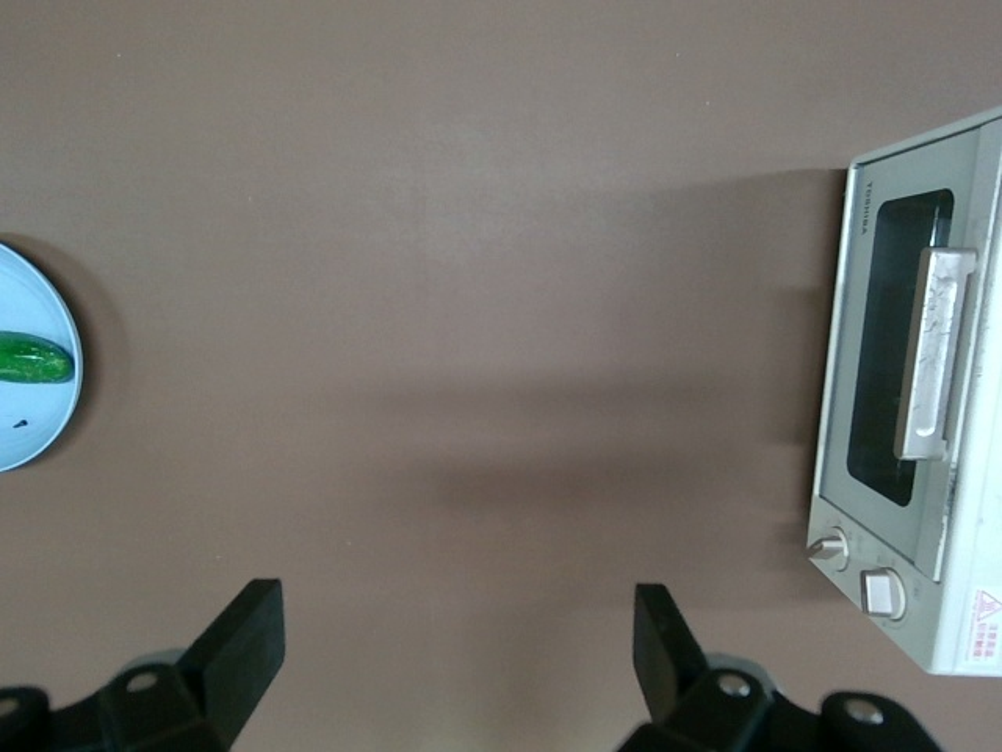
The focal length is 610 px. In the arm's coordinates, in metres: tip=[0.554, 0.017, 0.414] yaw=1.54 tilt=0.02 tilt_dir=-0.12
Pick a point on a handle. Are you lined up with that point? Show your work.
Handle: pixel (933, 353)
Spot straight below the gripper: (500, 368)
Offset right in the image ≈ 0.276 m
Offset up in the image ≈ 0.030 m
Image right, in the arm's axes = (cos(yaw), sin(yaw)) = (cos(1.54), sin(1.54)) = (0.031, 1.000)
Image up, in the arm's axes = (-sin(yaw), cos(yaw)) = (-1.000, 0.031)
Move = offset right · image right + offset up · image up = 0.276 · (0.031, 1.000) + 0.030 · (-1.000, 0.031) = (-0.021, 0.277) m
Target = tip + move = (0.554, 0.017) + (-0.021, 0.277) = (0.533, 0.294) m
Distance to move = √((-0.021)² + 0.277²) = 0.278 m
Lined up (within 0.02 m)? 0.278 ≥ 0.02, so no
